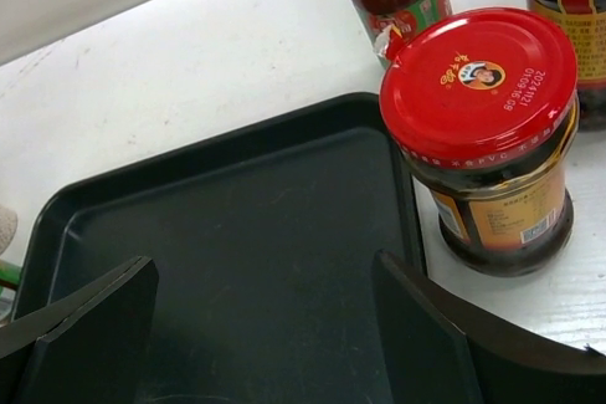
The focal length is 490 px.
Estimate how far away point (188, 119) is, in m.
0.447
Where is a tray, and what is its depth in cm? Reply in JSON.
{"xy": [261, 223], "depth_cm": 35.5}
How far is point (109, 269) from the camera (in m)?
0.407
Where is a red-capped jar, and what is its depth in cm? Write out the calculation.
Location: (479, 98)
Edge pixels: (397, 142), (570, 142)
Size in the image = 570 - 397 = 173 px
True size: about 6.0 cm
Depth = focal length * true size / size in the image = 490 * 6.0 / 173 = 17.0 cm
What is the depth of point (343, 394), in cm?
27.4
